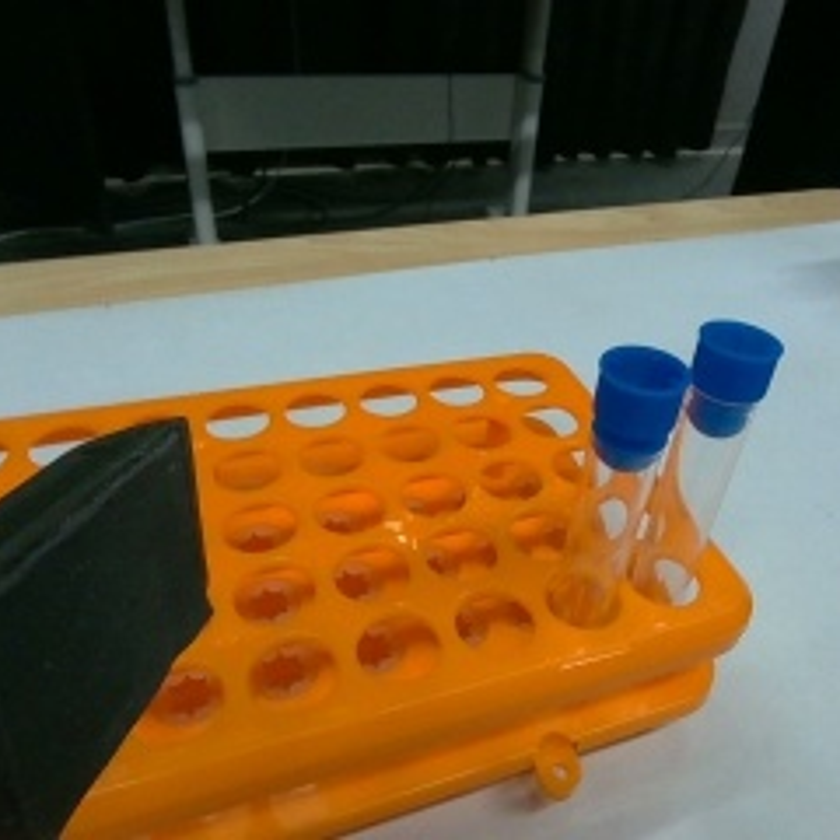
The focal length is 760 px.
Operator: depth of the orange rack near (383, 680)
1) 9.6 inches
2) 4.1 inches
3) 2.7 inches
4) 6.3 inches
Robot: 4
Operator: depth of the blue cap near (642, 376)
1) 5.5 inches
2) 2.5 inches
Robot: 1
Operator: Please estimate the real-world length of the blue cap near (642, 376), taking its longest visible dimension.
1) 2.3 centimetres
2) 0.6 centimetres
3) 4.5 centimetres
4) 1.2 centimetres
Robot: 1
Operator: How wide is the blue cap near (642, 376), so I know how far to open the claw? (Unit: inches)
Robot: 0.6 inches
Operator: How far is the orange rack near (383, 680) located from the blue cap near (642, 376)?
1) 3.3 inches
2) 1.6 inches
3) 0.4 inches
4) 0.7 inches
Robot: 1
